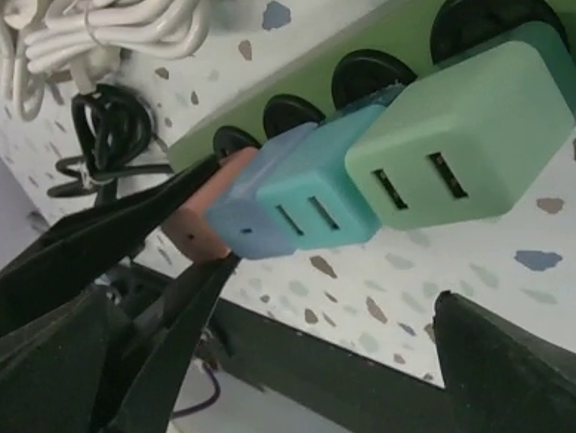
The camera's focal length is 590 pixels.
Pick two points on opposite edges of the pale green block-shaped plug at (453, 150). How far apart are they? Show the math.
True size ~ 5.0 cm
Endpoints: (364, 195), (563, 95)
Size in the image = sqrt((563 - 364)**2 + (195 - 95)**2) = 223 px
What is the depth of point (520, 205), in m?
0.22
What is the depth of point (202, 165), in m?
0.25
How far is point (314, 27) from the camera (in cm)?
23.2
